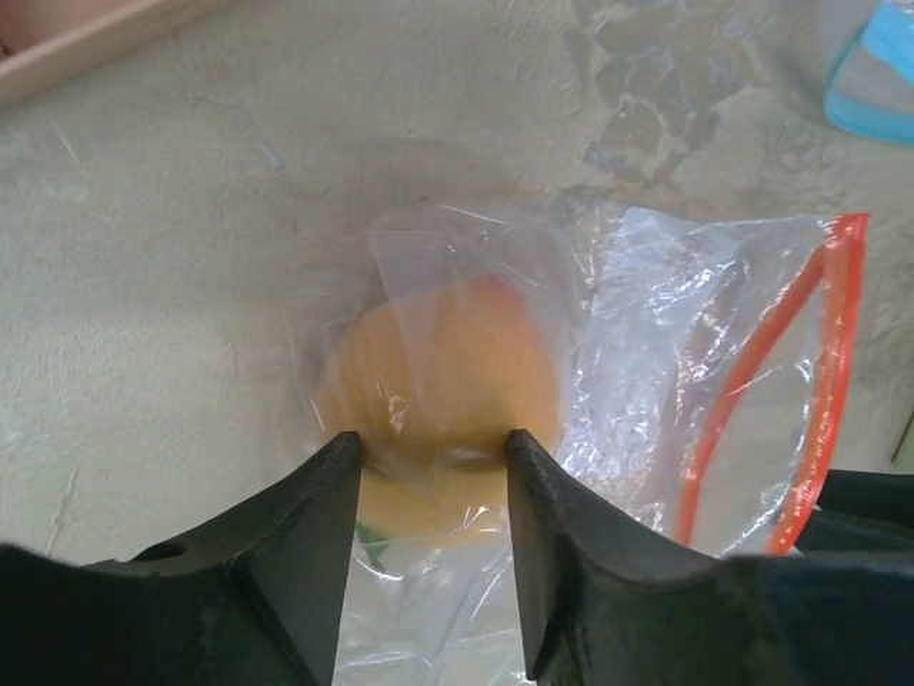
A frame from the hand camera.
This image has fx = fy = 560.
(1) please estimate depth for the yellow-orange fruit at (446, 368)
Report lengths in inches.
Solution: 5.9 inches.
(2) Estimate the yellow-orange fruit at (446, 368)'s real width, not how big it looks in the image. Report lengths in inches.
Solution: 2.3 inches.
